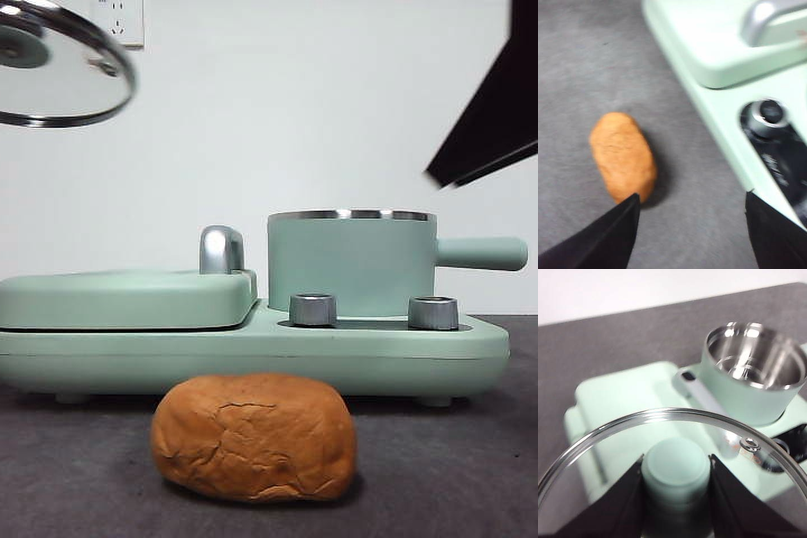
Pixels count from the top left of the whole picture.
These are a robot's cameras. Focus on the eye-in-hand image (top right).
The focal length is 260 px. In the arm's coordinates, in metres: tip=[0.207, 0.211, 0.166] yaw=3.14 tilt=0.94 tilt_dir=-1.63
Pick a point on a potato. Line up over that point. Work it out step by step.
Potato: pixel (622, 156)
Going straight down, the gripper lands at: (678, 252)
Error right in the image ≈ -0.055 m
Error up in the image ≈ 0.071 m
Image right, in the arm's axes = (cos(yaw), sin(yaw)) = (cos(3.14), sin(3.14)) = (-1.000, 0.002)
Image up, in the arm's axes = (-sin(yaw), cos(yaw)) = (-0.002, -1.000)
Move = error right × image right + error up × image up = -0.055 × (-1.000, 0.002) + 0.071 × (-0.002, -1.000) = (0.055, -0.071) m
New position = tip + move = (0.207, 0.211) + (0.055, -0.071) = (0.262, 0.140) m
Length of the move = √(0.055² + (-0.071)²) = 0.090 m
Lined up already (within 0.02 m)? 0.090 ≥ 0.02, so no
